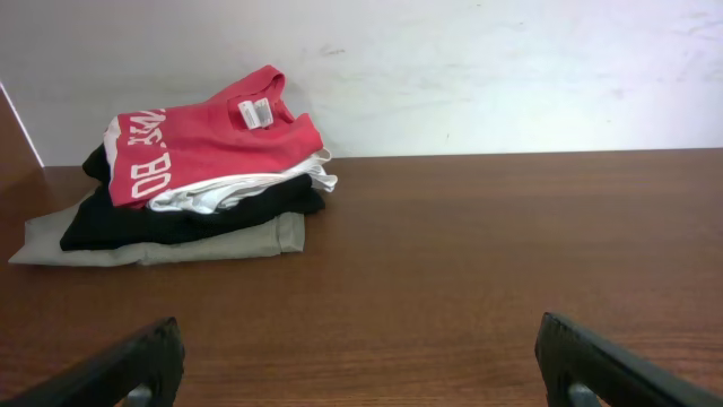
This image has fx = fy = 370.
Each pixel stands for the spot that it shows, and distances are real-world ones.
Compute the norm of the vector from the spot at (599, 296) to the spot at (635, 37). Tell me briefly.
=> ~430 millimeters
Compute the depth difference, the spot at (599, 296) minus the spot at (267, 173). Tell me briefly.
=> Looks like -80 millimeters.
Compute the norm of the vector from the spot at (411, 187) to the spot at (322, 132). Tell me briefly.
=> Roughly 184 millimeters.
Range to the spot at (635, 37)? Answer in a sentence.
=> It's about 536 millimeters away.
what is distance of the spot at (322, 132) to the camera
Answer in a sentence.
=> I'd say 612 millimeters.
